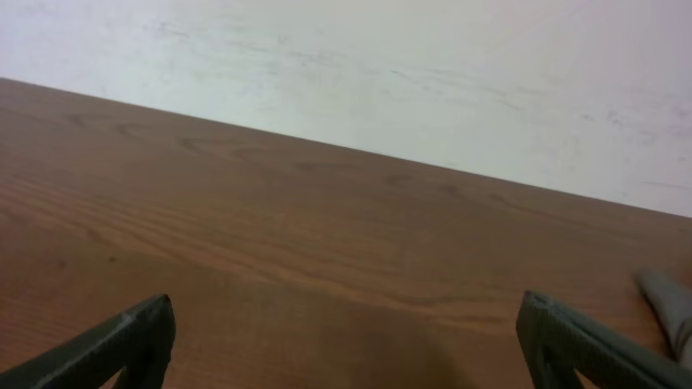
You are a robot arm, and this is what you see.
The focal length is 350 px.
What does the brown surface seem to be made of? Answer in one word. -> Wood
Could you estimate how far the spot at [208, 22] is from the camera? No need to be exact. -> 559 mm
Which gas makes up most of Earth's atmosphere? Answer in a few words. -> Nitrogen gas
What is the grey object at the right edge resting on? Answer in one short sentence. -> The grey object is on the brown surface.
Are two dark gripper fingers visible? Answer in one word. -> Yes
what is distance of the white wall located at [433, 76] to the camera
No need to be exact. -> 535 mm
